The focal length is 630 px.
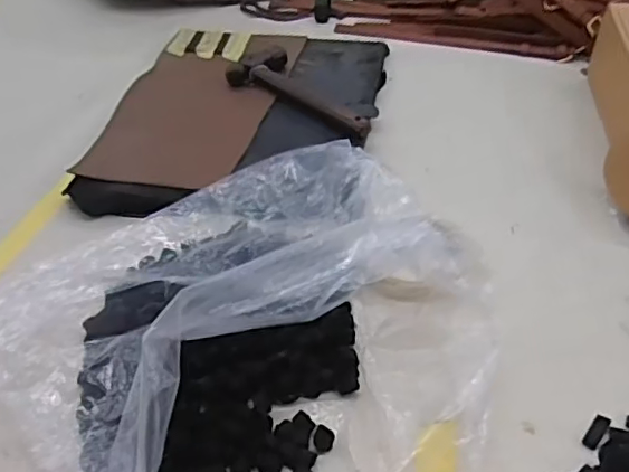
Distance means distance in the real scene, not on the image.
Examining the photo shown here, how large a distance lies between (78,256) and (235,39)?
1.365ft

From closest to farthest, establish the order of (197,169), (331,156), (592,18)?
(331,156)
(197,169)
(592,18)

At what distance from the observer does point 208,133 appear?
0.669m

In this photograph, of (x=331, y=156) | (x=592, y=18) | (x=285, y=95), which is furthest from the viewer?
(x=592, y=18)

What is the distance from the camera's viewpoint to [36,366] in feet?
1.400

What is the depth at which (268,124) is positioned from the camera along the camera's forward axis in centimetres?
67.6

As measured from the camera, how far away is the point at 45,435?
38.6cm

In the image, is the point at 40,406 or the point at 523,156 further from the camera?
the point at 523,156

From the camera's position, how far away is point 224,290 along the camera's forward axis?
1.211 feet

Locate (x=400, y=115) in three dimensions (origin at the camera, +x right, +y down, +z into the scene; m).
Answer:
(0.094, -0.130, 0.712)

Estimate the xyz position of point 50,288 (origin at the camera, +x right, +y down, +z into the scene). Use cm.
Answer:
(-20.2, 4.0, 48.3)

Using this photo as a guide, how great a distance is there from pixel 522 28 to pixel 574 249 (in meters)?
0.406

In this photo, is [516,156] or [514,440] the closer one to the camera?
[514,440]

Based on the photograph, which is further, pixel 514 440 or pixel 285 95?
pixel 285 95

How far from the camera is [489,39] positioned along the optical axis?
85.7 cm

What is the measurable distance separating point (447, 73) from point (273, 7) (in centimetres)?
31.6

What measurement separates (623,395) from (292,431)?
0.229 metres

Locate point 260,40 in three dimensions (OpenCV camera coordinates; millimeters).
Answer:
(-67, -240, 819)

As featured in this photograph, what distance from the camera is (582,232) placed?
0.572 meters

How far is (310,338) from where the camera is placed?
0.442 meters

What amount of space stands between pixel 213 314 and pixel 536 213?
35.4 centimetres

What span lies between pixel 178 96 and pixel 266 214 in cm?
24.4

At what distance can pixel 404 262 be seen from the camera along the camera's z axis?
1.369 feet
